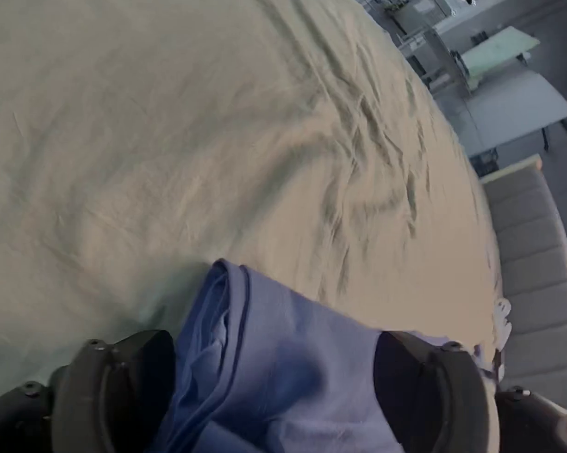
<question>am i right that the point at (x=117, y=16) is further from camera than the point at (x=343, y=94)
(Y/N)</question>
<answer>N</answer>
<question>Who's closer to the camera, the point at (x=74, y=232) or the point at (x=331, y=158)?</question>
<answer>The point at (x=74, y=232)</answer>
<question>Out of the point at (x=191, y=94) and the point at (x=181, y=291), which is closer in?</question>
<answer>The point at (x=181, y=291)</answer>
